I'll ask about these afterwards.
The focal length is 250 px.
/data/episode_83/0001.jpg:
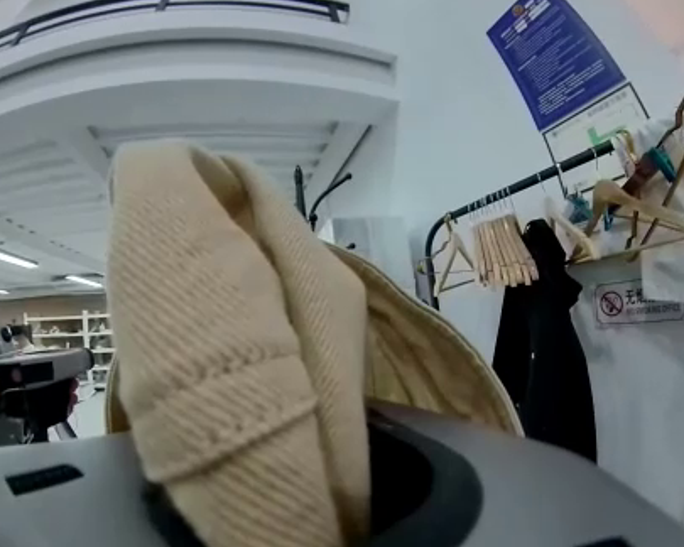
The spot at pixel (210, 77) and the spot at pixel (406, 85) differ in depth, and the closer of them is the spot at pixel (210, 77).
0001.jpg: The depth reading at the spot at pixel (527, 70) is five hundred seventy-one millimetres.
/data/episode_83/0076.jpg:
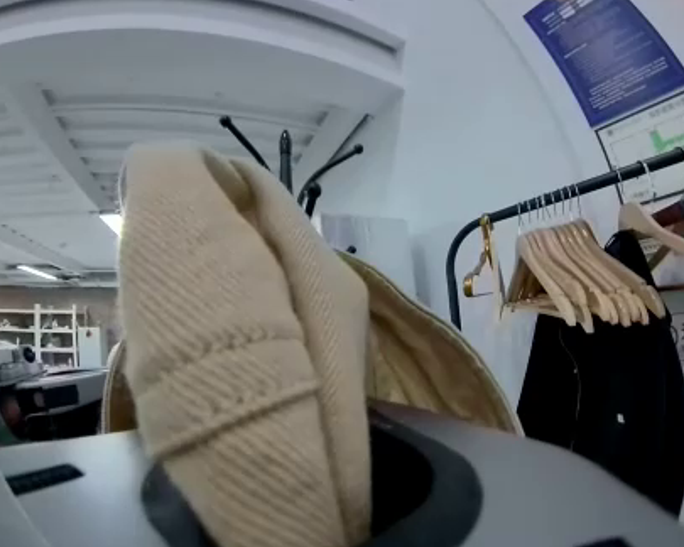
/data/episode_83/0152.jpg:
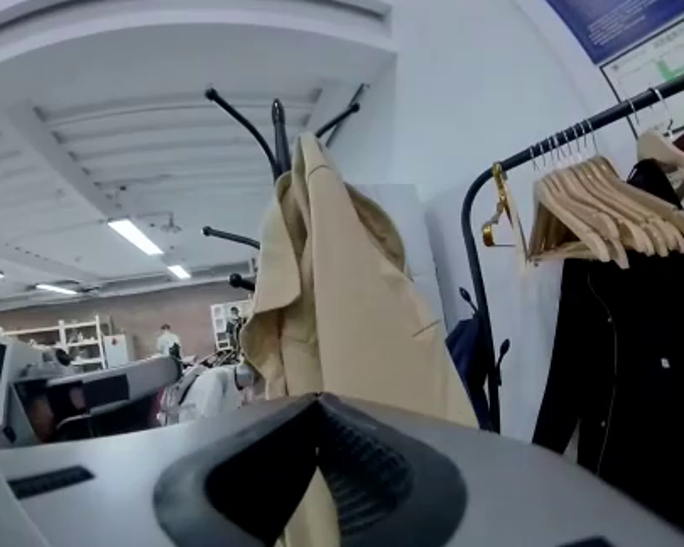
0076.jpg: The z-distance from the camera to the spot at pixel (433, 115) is nine hundred twenty-three millimetres.
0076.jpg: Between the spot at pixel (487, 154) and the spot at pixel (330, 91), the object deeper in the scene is the spot at pixel (330, 91).
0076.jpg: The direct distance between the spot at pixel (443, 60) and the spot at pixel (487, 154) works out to four hundred ninety-six millimetres.
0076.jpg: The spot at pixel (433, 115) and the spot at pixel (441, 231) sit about four hundred ninety millimetres from each other.
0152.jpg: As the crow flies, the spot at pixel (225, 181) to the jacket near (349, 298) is two thousand five hundred fourteen millimetres.
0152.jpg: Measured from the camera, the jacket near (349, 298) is one hundred seventy-eight millimetres away.
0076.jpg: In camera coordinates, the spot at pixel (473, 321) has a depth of eight hundred twenty-four millimetres.
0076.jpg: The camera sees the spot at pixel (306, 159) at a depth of one thousand nine hundred four millimetres.
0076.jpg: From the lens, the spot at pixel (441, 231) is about nine hundred twenty-five millimetres away.
